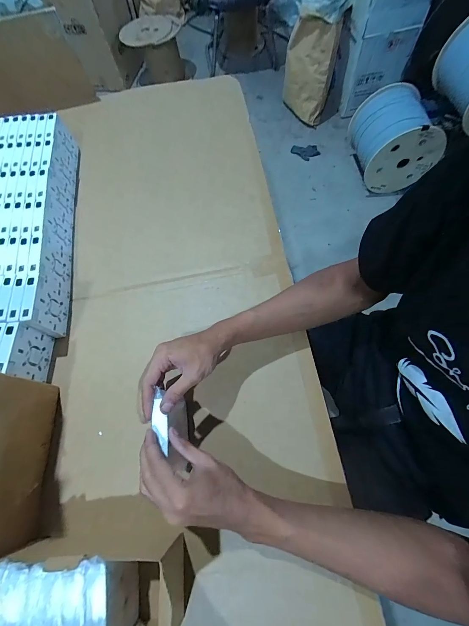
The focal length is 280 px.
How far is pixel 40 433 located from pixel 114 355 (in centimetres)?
15.4

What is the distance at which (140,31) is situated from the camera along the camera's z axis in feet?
5.29

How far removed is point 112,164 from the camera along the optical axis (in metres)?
0.79

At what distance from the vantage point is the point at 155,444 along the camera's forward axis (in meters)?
0.33

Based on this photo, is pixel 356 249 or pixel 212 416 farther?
pixel 356 249

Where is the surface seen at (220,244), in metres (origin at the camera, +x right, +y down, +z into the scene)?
(-0.028, -0.138, 0.560)

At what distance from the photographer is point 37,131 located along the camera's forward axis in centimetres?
61.2

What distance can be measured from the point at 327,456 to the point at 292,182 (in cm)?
148.0

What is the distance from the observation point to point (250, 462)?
0.42 meters

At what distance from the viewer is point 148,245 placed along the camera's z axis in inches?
23.89

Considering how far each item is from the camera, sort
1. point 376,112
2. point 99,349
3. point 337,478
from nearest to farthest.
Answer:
1. point 337,478
2. point 99,349
3. point 376,112

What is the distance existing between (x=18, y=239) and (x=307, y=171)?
4.853ft

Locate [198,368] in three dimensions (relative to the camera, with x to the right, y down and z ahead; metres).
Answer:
(-0.048, 0.073, 0.370)

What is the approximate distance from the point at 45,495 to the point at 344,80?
211.4 cm

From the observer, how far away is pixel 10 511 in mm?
370

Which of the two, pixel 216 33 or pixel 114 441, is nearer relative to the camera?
pixel 114 441

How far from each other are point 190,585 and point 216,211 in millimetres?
611

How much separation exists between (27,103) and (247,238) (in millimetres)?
761

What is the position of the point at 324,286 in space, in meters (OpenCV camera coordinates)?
(0.135, -0.039, 0.418)

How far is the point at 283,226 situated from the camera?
1437mm

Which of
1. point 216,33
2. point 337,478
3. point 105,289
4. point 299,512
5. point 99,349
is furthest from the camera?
point 216,33

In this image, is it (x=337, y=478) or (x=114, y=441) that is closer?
(x=337, y=478)

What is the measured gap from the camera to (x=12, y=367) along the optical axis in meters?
0.42
